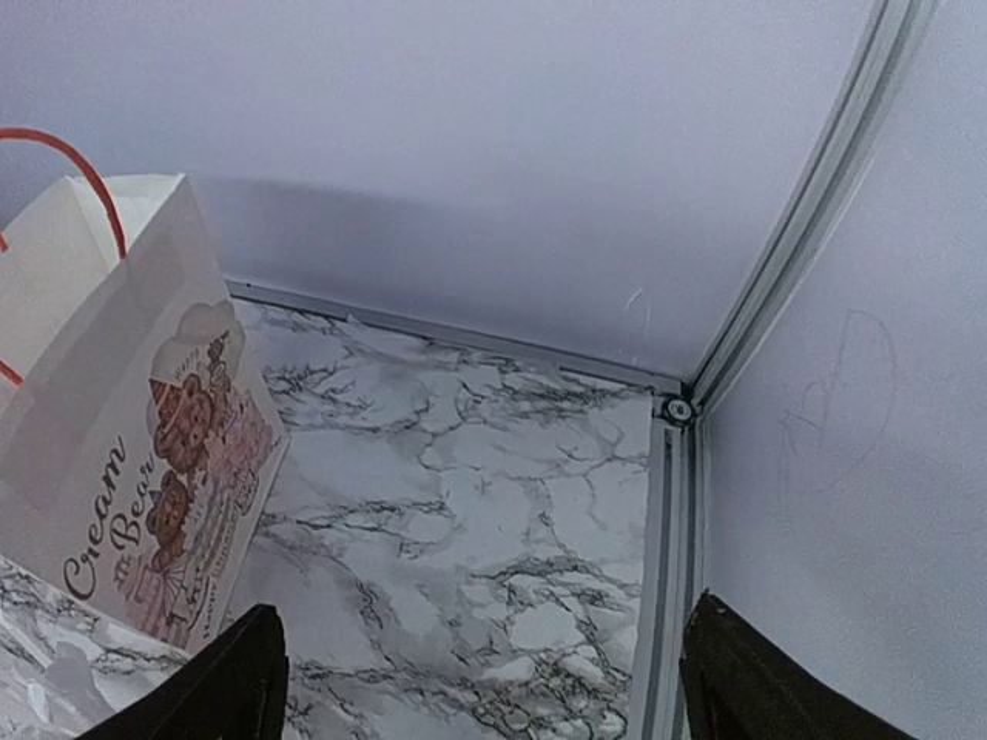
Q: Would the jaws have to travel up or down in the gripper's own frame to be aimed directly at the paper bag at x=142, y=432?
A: Down.
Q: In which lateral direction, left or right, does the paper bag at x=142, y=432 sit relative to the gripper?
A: Left.
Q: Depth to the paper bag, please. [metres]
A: 0.24 meters.
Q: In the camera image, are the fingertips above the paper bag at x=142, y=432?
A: No.
